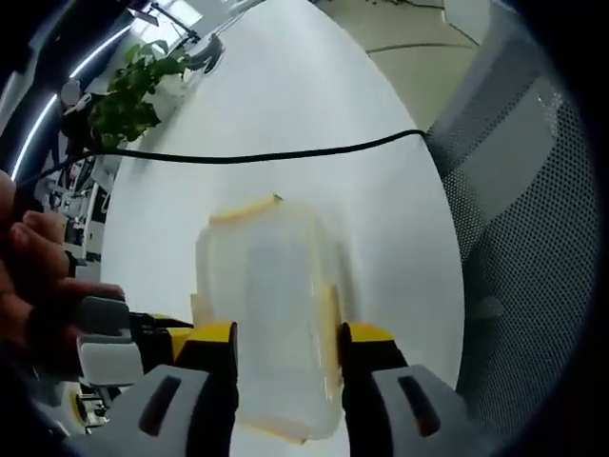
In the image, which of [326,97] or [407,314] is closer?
[407,314]

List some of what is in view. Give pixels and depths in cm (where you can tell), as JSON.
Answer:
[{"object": "clear container", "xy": [271, 314]}, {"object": "table", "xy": [285, 95], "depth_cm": 25.9}, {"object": "white worktop", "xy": [381, 228], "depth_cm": 17.0}]

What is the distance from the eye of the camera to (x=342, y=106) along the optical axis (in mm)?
214

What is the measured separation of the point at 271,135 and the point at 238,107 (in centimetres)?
13.2

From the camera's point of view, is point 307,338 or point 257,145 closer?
point 307,338

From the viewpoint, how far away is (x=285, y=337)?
0.605 feet

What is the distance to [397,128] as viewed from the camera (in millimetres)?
180

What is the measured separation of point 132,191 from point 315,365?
0.71 m

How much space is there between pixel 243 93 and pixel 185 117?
8.77 inches

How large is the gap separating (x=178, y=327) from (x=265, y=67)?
45.5cm

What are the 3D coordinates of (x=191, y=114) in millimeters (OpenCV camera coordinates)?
(-270, -288, 395)

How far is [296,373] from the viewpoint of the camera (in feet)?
0.56

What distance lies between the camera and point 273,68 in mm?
296

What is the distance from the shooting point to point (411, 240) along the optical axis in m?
0.16

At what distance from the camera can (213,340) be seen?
0.08m

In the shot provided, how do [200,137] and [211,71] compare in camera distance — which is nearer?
[200,137]

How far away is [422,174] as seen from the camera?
0.16 metres

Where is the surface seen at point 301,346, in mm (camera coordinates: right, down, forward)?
(2, 115, 176)
